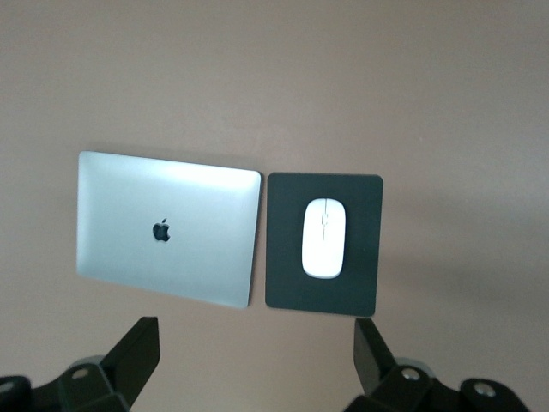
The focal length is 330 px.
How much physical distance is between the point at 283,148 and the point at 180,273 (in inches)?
9.98

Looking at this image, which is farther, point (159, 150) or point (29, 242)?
point (29, 242)

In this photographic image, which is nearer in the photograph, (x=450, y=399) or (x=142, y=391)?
(x=450, y=399)

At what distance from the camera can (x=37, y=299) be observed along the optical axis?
59.1 cm

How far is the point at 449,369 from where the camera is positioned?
1.565 ft

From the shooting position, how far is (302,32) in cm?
45.8

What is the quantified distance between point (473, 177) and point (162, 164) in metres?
0.446

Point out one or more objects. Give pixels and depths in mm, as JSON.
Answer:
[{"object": "white mouse", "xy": [323, 238], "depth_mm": 471}, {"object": "closed silver laptop", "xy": [164, 227], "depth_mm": 522}]

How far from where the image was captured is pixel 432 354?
479mm

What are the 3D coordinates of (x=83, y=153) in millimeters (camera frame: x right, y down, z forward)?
(-314, -92, 535)

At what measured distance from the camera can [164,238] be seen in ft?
1.721

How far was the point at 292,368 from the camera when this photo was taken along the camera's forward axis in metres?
0.520

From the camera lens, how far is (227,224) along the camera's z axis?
0.501 metres

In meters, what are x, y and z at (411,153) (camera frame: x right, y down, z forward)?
(0.183, -0.077, 0.451)

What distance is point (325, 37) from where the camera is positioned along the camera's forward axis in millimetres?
454

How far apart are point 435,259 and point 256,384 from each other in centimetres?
33.9

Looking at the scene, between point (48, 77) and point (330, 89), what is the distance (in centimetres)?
45.5

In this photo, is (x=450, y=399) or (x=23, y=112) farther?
(x=23, y=112)
